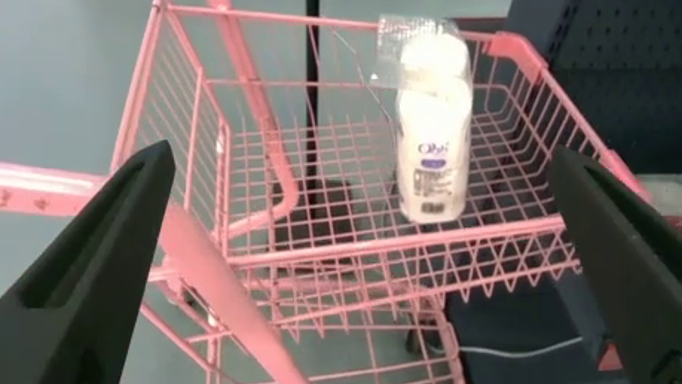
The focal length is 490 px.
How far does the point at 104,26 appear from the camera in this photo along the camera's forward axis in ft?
6.340

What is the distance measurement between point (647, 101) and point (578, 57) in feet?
0.535

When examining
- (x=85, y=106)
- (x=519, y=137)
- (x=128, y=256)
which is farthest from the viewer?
(x=85, y=106)

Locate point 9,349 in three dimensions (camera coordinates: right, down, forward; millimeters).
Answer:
(-49, 23, 70)

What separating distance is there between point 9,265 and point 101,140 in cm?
47.9

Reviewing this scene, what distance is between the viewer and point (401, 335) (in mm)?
1139

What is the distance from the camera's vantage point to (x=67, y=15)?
6.415 ft

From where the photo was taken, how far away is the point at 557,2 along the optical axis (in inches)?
23.66

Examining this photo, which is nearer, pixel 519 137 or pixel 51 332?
pixel 51 332

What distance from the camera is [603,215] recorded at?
3.98 inches

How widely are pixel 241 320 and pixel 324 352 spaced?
772mm

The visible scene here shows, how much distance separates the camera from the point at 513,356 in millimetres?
983

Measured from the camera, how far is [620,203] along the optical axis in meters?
0.105

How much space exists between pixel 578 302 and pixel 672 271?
0.593 m

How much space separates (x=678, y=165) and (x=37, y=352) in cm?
96.0

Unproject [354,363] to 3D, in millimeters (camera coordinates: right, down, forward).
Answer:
(27, 382, 1095)

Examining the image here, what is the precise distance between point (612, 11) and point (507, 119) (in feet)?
0.601

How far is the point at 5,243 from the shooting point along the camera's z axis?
124.6 cm

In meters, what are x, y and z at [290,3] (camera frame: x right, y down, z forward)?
(-0.235, -0.858, 2.196)

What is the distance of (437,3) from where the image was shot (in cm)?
221.0

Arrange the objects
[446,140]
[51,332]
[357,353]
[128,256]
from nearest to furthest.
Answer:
[51,332], [128,256], [446,140], [357,353]

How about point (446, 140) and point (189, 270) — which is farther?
point (446, 140)
